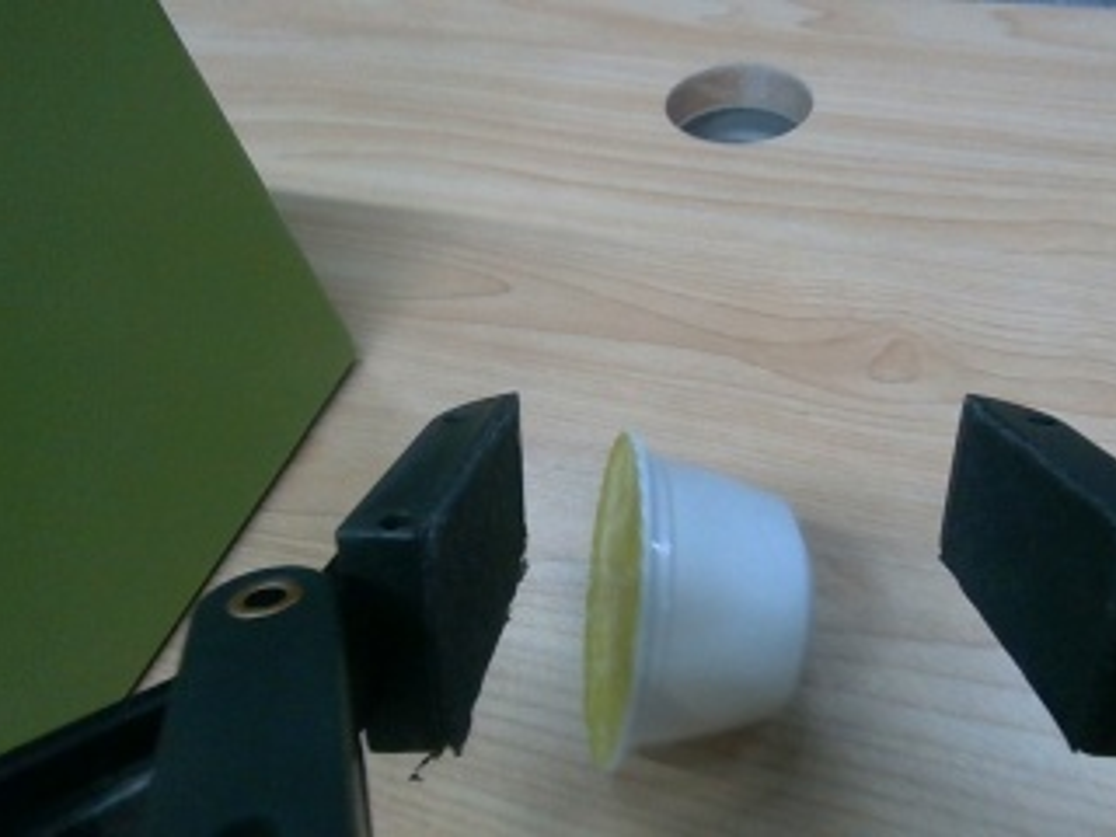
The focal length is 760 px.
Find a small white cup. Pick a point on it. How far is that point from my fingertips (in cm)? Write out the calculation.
Where the fingertips would meet: pixel (721, 462), depth ~ 11.2 cm
Small white cup: pixel (702, 566), depth ~ 11.2 cm
Ahead = object depth - fingertip depth = 11.2 - 11.2 = 0.0 cm
Right of the fingertips ~ -0.3 cm
Down from the fingertips ~ 1.5 cm
Distance = sqrt(ahead**2 + right**2 + down**2) = sqrt(0.0**2 + (-0.3)**2 + 1.5**2) = 1.5 cm
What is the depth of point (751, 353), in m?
0.190
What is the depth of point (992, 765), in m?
0.129
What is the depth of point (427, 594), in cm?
7.0
